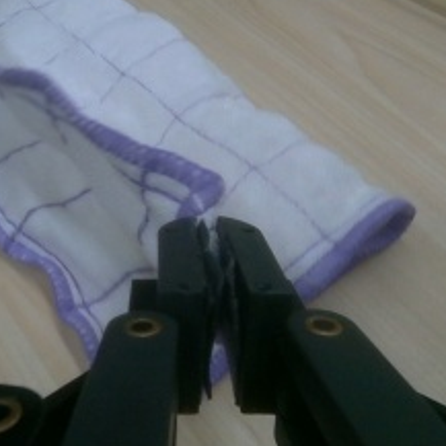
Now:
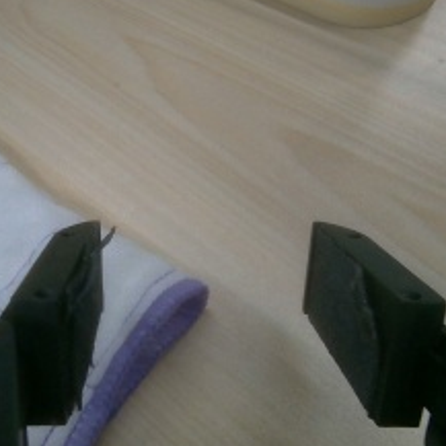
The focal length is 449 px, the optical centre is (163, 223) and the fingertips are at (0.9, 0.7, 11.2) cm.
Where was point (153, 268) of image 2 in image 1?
[368, 191]
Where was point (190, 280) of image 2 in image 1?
[400, 199]
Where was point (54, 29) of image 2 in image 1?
[278, 15]
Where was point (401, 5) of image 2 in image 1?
out of view
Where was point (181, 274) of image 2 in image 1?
[392, 195]
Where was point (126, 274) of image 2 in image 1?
[348, 192]
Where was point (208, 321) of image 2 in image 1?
[404, 249]
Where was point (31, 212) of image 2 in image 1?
[281, 125]
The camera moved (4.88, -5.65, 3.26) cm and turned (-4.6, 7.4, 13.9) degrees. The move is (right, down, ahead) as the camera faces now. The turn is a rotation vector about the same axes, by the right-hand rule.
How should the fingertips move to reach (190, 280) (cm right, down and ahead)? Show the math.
Match in image 1: (400, 199)
Lens distortion: small
Corrected for the turn = (400, 199) rotated by (4.6, -7.4, -13.9) degrees = (317, 118)
Parallax in y = 118 - 280 = -162 px
Pixels from centre = 118 - 223 = -105 px
Depth = (focal length * move down - pixels from centre * move ahead) / parallax = (449 * (-5.65) - (-105) * 3.26) / (-162) = (-2536.85 - (-342.3)) / (-162) = -2194.55 / (-162) = 13.5 cm
Right of the camera = (x - centre x) * depth / focal length = (190 - 163) * 13.5 / 449 = 0.8 cm
Down from the camera = (y - centre y) * depth / focal length = (280 - 223) * 13.5 / 449 = 1.7 cm
From the fingertips = (right, down, depth) - fingertips = (0.8, 1.7, 13.5) - (0.9, 0.7, 11.2) = (-0.1, 1.0, 2.3) cm
Between the fingers? no
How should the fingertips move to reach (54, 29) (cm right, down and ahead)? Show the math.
Match in image 1: (278, 15)
Lens distortion: small
Corrected for the turn = (278, 15) rotated by (4.6, -7.4, -13.9) degrees = (163, -42)
Parallax in x = 163 - 54 = 109 px
Pixels from centre = 163 - 163 = 0 px
Depth = (focal length * move right - pixels from centre * move ahead) / parallax = (449 * 4.88 - 0 * 3.26) / 109 = (2191.12 - 0) / 109 = 2191.12 / 109 = 20.1 cm
Right of the camera = (x - centre x) * depth / focal length = (54 - 163) * 20.1 / 449 = -4.9 cm
Down from the camera = (y - centre y) * depth / focal length = (29 - 223) * 20.1 / 449 = -8.7 cm
From the fingertips = (right, down, depth) - fingertips = (-4.9, -8.7, 20.1) - (0.9, 0.7, 11.2) = (-5.8, -9.4, 8.9) cm
Between the fingers? no
